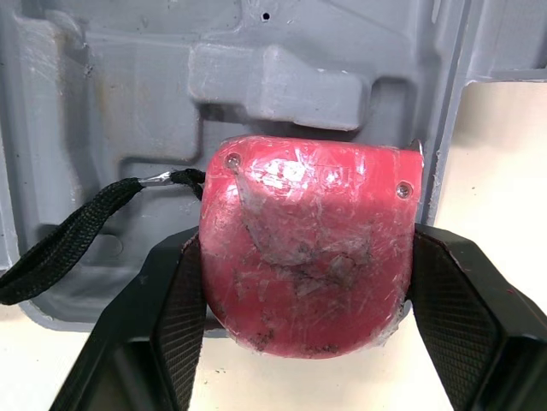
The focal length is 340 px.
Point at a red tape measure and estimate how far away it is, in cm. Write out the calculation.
Location: (308, 258)
Edges: (295, 357), (316, 142)
Size in the image = √((316 − 295)² + (357 − 142)²) = 216 px
Actual size ≈ 5.5 cm
Depth = focal length × actual size ÷ size in the image = 340 × 5.5 ÷ 216 = 8.7 cm
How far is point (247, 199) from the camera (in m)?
0.084
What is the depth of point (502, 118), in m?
0.116
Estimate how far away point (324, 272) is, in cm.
8.3
